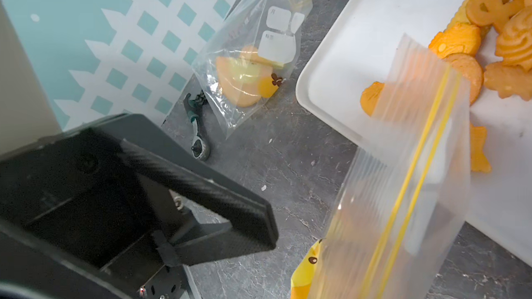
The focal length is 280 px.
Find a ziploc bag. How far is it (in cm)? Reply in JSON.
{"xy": [244, 61], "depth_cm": 32.1}
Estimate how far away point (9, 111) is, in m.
0.10
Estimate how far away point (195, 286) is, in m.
0.36
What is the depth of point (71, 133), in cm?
10.3
